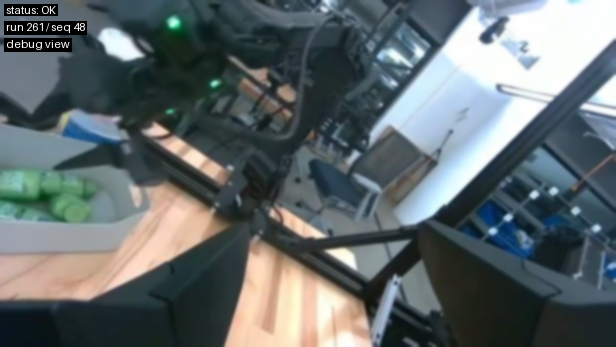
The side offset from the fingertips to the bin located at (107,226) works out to 0.27 metres to the left.
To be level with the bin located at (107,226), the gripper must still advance 0.25 metres.
